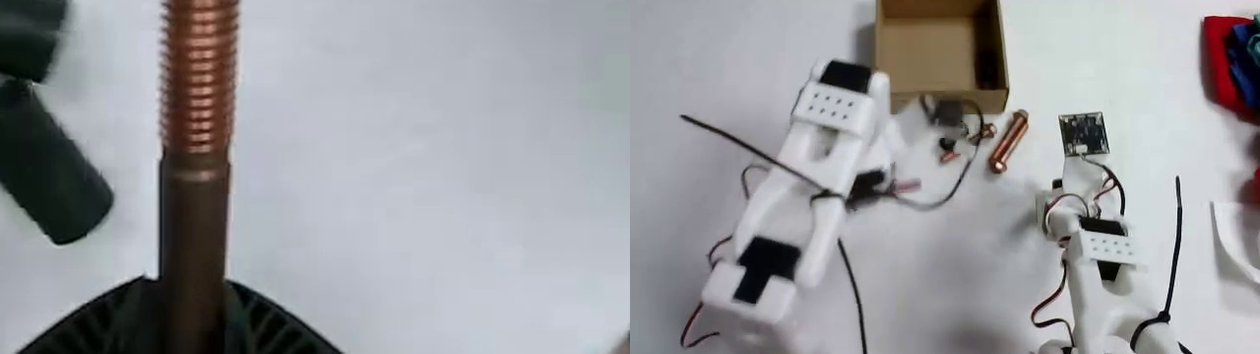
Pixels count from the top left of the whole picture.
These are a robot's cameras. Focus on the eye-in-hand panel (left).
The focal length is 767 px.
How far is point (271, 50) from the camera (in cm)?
17.0
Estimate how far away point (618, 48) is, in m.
0.183
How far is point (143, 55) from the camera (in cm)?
16.6
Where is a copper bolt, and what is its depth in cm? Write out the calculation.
Pixel: (196, 128)
Edge pixels: (160, 184), (228, 187)
Apparent size = √((228 − 160)² + (187 − 184)²) = 68 px
Physical size ≈ 1.0 cm
Depth = focal length × physical size / apparent size = 767 × 1.0 / 68 = 11.3 cm
